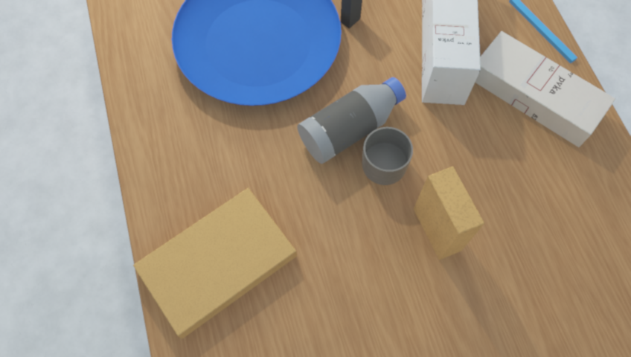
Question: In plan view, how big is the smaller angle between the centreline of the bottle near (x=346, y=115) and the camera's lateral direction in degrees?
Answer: Roughly 35°

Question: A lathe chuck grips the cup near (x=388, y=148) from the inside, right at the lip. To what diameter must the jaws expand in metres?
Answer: Roughly 0.05 meters

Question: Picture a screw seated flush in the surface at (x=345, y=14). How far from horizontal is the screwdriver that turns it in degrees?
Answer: Roughly 0°

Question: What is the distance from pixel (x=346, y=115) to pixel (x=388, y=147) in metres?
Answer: Roughly 0.07 meters

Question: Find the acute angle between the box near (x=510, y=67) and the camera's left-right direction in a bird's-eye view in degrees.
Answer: Roughly 39°

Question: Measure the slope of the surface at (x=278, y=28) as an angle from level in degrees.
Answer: Roughly 0°

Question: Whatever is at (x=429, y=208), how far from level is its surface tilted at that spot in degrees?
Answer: Roughly 90°

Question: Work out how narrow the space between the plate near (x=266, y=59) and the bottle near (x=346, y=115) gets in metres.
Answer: Roughly 0.04 meters

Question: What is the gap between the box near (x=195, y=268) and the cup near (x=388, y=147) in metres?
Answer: Roughly 0.12 meters

